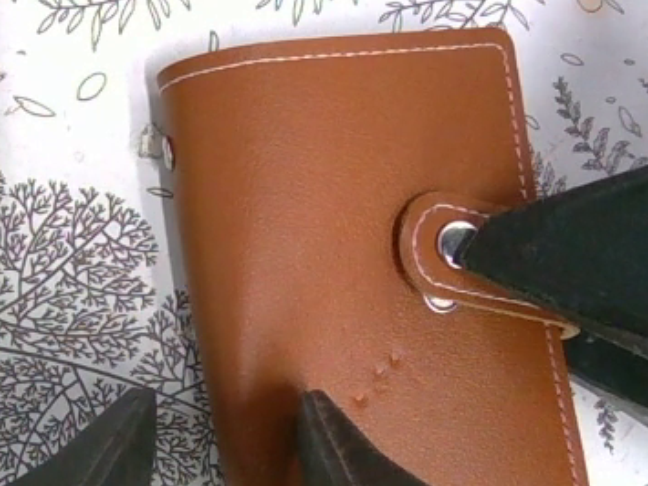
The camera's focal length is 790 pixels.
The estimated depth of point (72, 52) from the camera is 15cm.
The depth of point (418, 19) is 19cm.
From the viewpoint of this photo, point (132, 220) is 15cm away.
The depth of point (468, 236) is 16cm.
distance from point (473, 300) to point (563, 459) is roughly 4cm
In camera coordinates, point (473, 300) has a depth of 16cm.
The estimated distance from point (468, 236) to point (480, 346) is 2cm.
